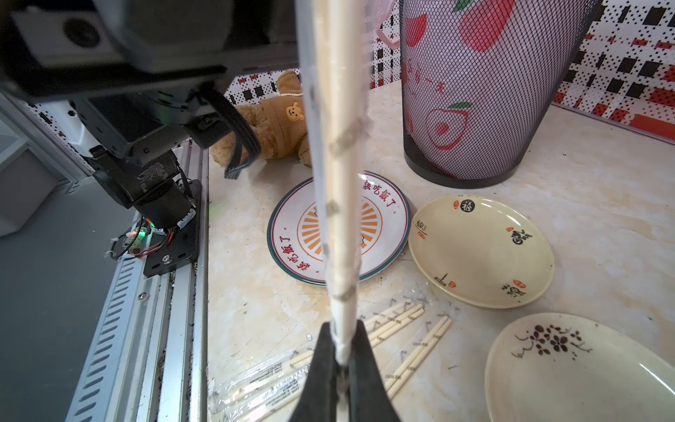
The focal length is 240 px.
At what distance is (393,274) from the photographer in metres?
0.286

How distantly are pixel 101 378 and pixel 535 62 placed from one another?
0.559m

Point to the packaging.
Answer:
(314, 121)

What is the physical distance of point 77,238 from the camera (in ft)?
1.359

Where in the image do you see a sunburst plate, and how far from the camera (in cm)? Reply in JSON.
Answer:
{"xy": [277, 233], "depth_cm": 33.7}

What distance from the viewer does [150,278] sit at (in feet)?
1.085

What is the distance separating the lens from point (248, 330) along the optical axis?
265 millimetres

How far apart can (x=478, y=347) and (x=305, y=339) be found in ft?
0.558

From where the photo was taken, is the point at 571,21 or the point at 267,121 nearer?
the point at 571,21

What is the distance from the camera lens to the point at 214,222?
39.7 cm

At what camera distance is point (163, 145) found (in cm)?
18.4

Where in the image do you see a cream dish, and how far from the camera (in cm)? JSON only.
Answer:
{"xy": [482, 252], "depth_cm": 28.9}

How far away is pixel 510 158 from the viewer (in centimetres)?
34.5

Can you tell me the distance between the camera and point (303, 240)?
0.335 m

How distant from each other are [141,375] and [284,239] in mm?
199

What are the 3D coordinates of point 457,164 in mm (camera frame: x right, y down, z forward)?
(175, -60, 352)

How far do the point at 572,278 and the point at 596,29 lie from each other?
0.496 metres

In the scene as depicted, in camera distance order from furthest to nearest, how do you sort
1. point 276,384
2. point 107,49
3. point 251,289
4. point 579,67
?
point 579,67, point 251,289, point 276,384, point 107,49

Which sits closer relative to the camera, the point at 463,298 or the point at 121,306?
the point at 463,298

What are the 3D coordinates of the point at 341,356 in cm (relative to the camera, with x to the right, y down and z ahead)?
(0.1, 4.5, 7.7)
